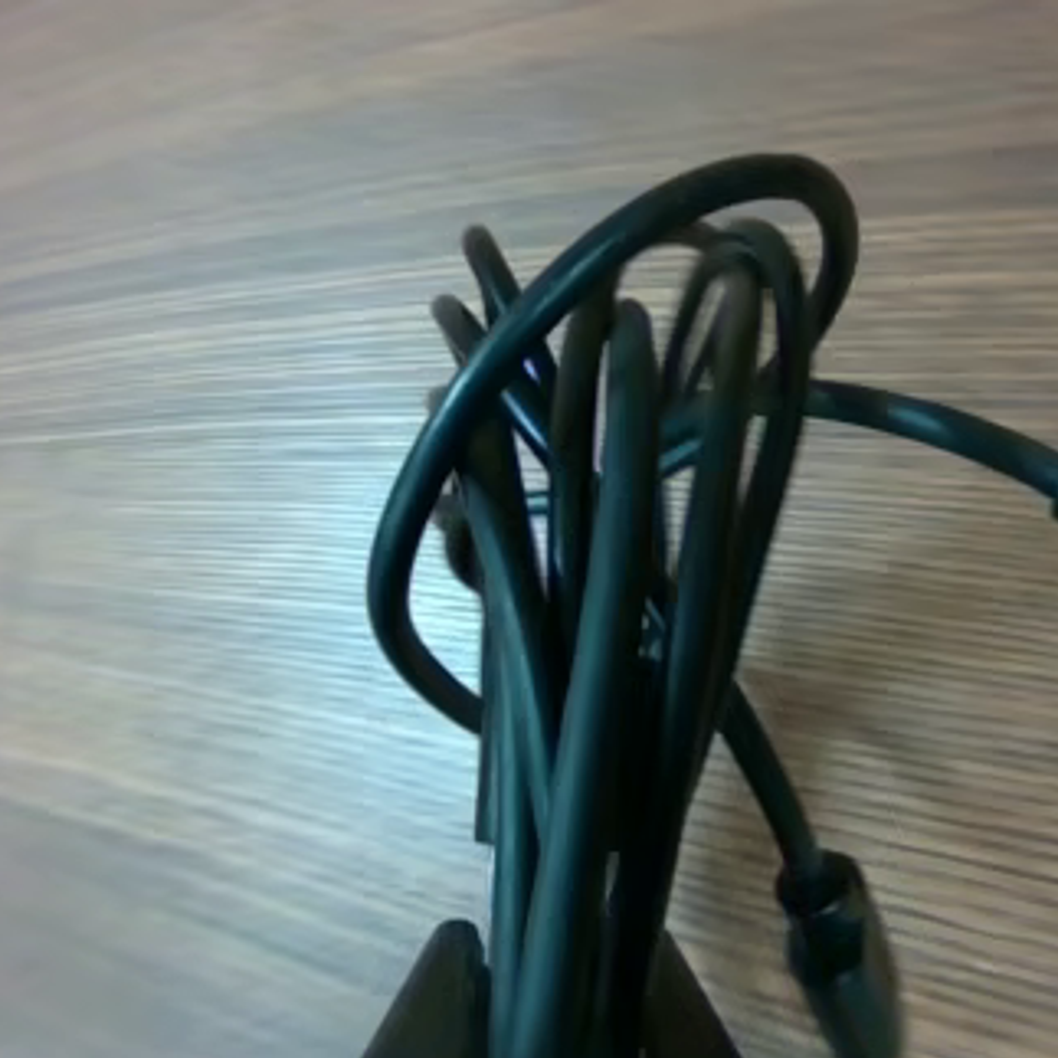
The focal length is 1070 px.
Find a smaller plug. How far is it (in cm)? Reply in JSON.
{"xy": [840, 951], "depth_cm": 17.1}
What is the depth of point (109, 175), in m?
0.346
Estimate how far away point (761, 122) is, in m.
0.225
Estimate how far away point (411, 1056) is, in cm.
6.8
